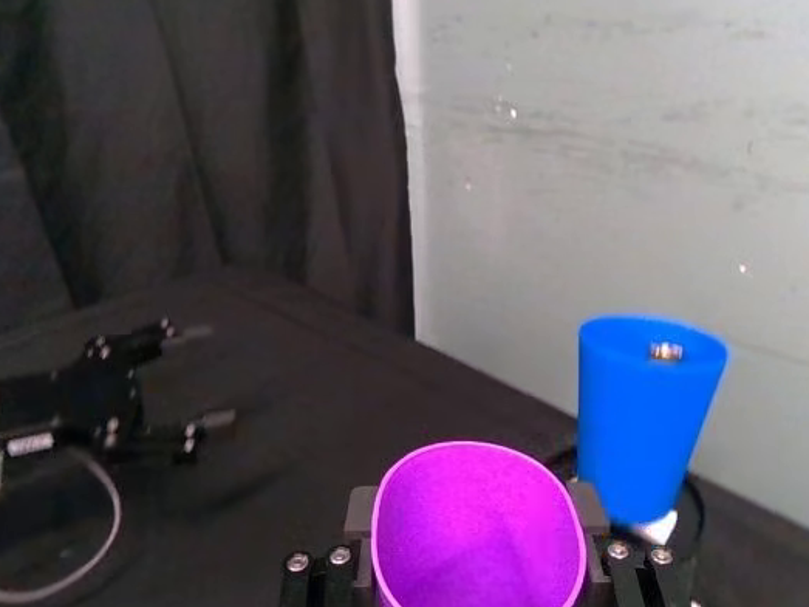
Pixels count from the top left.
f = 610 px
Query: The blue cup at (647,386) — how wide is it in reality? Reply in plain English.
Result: 50 mm or so.
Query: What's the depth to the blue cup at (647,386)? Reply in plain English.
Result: 240 mm or so.
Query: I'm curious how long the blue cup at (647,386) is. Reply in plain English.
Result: I'd say 91 mm.
